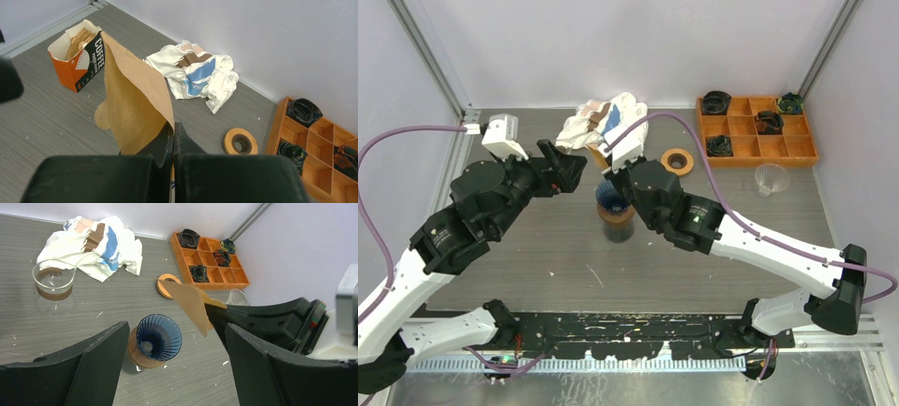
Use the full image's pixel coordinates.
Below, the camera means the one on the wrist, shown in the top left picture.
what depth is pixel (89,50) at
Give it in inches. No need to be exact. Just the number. 18
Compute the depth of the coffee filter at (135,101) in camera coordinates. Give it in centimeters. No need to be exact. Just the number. 14
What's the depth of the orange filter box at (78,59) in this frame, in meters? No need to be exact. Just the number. 0.43
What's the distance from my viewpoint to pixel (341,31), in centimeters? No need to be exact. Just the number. 45
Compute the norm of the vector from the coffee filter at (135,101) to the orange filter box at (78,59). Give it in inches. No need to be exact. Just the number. 15
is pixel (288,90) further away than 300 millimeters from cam Yes.
